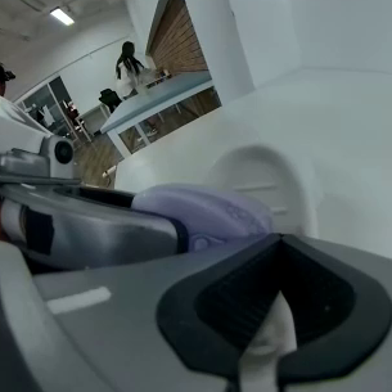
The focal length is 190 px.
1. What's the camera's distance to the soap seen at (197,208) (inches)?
Around 4 in.
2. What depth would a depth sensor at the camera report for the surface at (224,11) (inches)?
Around 15 in.
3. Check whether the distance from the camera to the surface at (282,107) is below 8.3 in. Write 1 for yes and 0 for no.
0
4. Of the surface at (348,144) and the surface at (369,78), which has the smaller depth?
The surface at (348,144).
